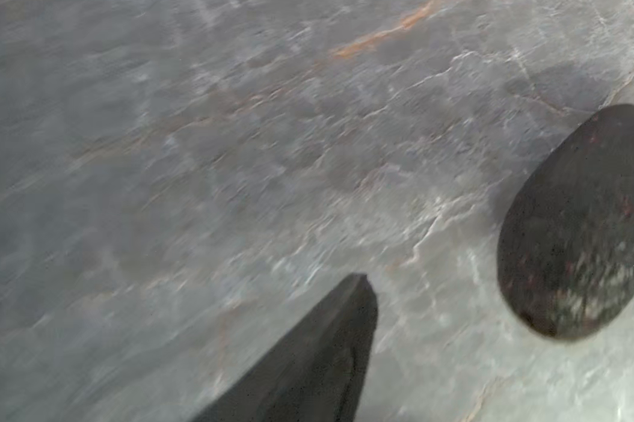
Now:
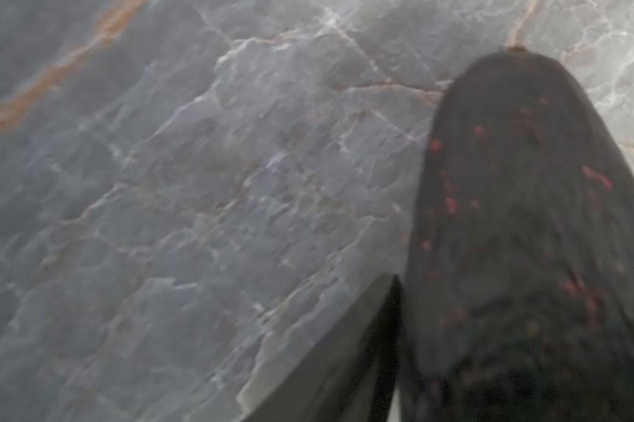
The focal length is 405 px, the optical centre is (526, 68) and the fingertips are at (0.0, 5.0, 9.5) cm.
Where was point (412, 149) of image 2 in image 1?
[541, 140]
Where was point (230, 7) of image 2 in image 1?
[466, 31]
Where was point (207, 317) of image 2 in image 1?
[410, 195]
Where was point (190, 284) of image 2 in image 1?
[407, 173]
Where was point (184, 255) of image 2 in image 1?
[408, 156]
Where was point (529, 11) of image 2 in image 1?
[625, 83]
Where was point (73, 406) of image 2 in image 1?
[332, 217]
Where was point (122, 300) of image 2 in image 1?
[372, 169]
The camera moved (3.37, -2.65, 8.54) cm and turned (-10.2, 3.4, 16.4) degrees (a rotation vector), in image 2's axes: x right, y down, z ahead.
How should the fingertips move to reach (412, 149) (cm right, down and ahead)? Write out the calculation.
Match in image 1: (541, 140)
Lens distortion: small
With the camera's turn undone = (541, 140) rotated by (10.2, -3.4, -16.4) degrees = (526, 64)
Shift in x = 526 - 412 = 114 px
Pixels from centre = 526 - 526 = 0 px
Depth = (focal length · move right - pixels from centre · move ahead) / shift = (405 · 3.37 - 0 · 8.54) / 114 = (1364.85 - 0) / 114 = 1364.85 / 114 = 12.0 cm
Right of the camera ≈ -3.4 cm
Down from the camera ≈ 2.2 cm
Offset = (right, down, depth) - fingertips = (-3.4, 2.2, 12.0) - (0.0, 5.0, 9.5) = (-3.4, -2.8, 2.5) cm
Between the fingers? no
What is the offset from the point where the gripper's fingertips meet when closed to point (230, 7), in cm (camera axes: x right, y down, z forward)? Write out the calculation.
Match in image 1: (466, 31)
Lens distortion: small
With the camera's turn undone = (466, 31) rotated by (10.2, -3.4, -16.4) degrees = (420, -21)
Shift in x = 420 - 230 = 190 px
Pixels from centre = 420 - 526 = -106 px
Depth = (focal length · move right - pixels from centre · move ahead) / shift = (405 · 3.37 - (-106) · 8.54) / 190 = (1364.85 - (-905.24)) / 190 = 2270.09 / 190 = 11.9 cm
Right of the camera = (x - centre x) · depth / focal length = (230 - 526) · 11.9 / 405 = -8.7 cm
Down from the camera = (y - centre y) · depth / focal length = (7 - 68) · 11.9 / 405 = -1.8 cm
Offset = (right, down, depth) - fingertips = (-8.7, -1.8, 11.9) - (0.0, 5.0, 9.5) = (-8.7, -6.8, 2.4) cm
Between the fingers? no
